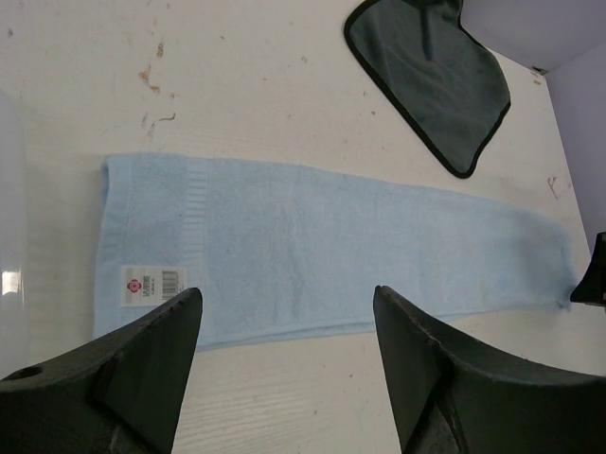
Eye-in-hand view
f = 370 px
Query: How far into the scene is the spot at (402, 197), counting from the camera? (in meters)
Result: 0.46
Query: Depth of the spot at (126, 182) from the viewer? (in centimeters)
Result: 29
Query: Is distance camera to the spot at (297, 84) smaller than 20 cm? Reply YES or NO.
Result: NO.
